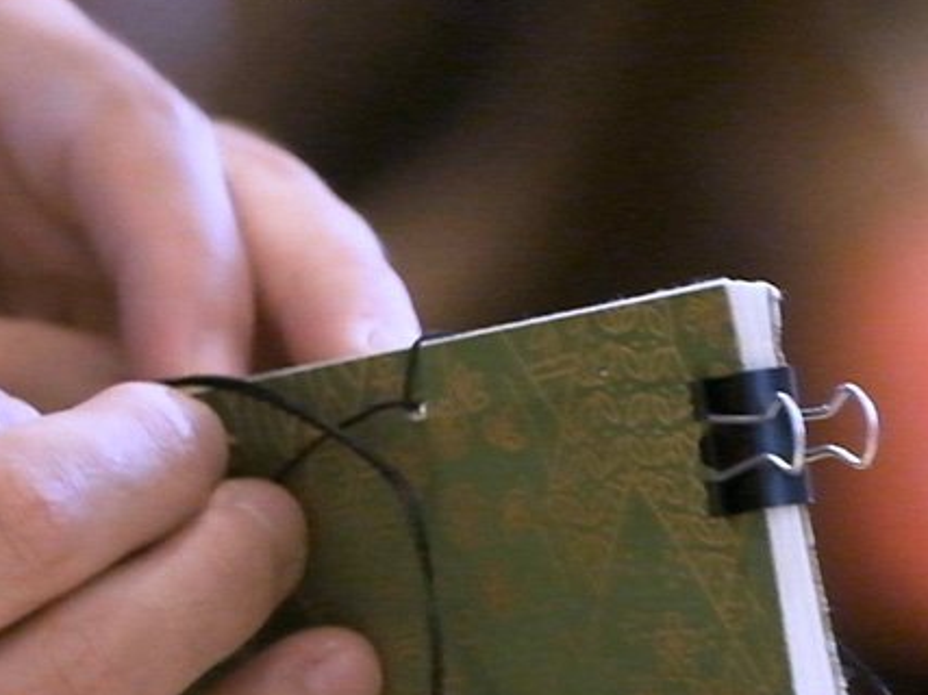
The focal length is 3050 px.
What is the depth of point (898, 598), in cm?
49.0
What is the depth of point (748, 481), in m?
0.353
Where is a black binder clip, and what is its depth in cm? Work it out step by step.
Position in the image: (770, 437)
Edges: (700, 452), (879, 418)
Size in pixels = sqrt((879 - 700)^2 + (452 - 418)^2) = 182 px
Physical size ≈ 2.1 cm
Distance from the camera = focal length * physical size / size in pixels = 3050 * 2.1 / 182 = 35.2 cm
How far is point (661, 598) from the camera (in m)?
0.362
